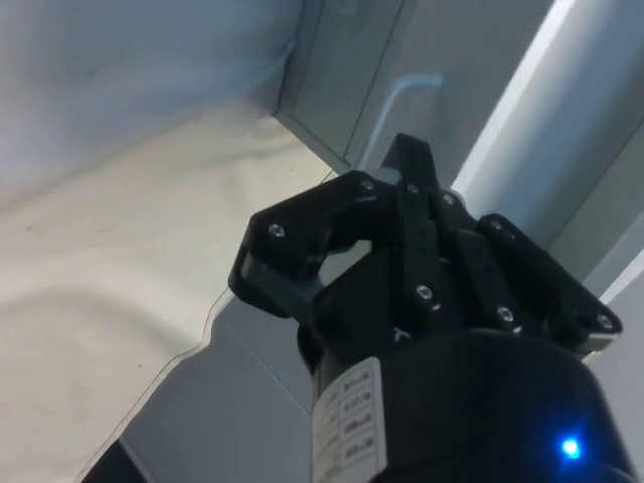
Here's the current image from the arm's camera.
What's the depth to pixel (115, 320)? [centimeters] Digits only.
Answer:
67.0
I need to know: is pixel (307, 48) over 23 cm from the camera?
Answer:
yes
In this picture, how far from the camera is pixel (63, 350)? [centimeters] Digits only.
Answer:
64.3
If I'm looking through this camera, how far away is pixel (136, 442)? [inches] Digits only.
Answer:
61.5
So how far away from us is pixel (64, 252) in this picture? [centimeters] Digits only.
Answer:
54.4
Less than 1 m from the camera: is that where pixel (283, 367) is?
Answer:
no
